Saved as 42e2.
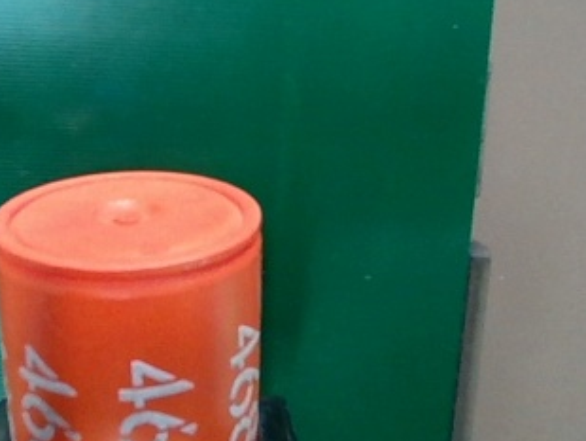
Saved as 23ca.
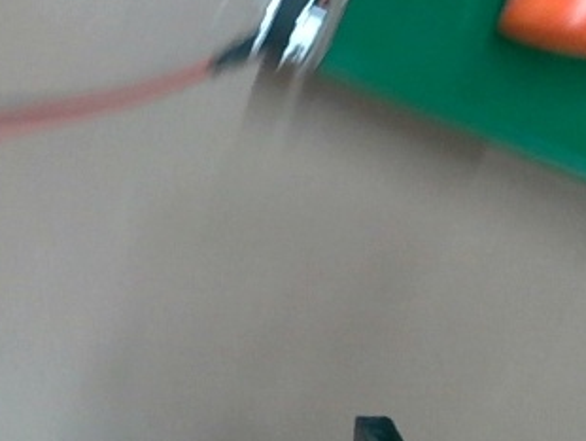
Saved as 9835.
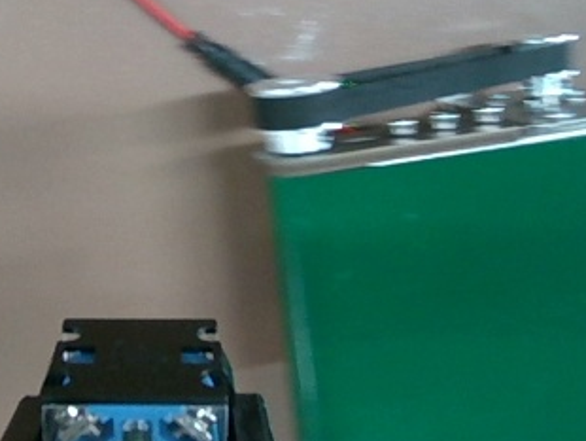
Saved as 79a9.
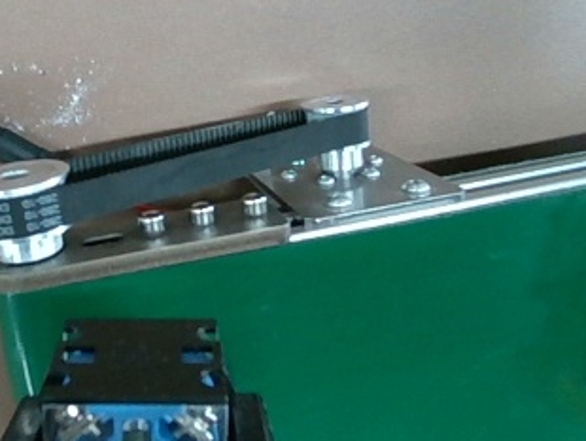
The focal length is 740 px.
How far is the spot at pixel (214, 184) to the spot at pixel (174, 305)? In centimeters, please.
Roughly 4.1 centimeters in a straight line.
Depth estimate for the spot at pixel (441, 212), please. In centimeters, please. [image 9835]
It's 24.1 centimeters away.
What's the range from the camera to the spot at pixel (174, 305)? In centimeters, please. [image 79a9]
19.5 centimeters.
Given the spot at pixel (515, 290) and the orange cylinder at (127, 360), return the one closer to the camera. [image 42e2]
The orange cylinder at (127, 360), it seems.
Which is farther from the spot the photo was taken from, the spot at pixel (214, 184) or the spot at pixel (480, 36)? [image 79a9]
The spot at pixel (480, 36), it's more distant.
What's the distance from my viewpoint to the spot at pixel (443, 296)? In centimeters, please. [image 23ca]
The depth is 38.6 centimeters.
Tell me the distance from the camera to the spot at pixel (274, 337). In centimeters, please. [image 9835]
That's 31.7 centimeters.
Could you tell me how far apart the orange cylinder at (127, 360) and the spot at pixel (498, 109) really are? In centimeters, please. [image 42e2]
roughly 17.9 centimeters
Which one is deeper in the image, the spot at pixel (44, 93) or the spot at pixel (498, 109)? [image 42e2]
It would be the spot at pixel (498, 109).
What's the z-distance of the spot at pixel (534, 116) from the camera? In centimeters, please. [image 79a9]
Looks like 29.9 centimeters.
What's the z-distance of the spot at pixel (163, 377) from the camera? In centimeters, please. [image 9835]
The depth is 13.3 centimeters.
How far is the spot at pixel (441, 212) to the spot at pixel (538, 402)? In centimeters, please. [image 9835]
The distance is about 8.0 centimeters.
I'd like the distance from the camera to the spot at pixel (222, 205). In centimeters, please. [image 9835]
29.4 centimeters from the camera.
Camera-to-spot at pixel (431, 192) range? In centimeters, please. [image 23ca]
It's about 37.6 centimeters away.
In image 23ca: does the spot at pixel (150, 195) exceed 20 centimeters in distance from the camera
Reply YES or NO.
YES.
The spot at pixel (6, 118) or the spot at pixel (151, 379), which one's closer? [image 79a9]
Pretty sure it's the spot at pixel (151, 379).
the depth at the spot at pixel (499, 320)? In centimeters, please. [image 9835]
Estimated at 25.8 centimeters.
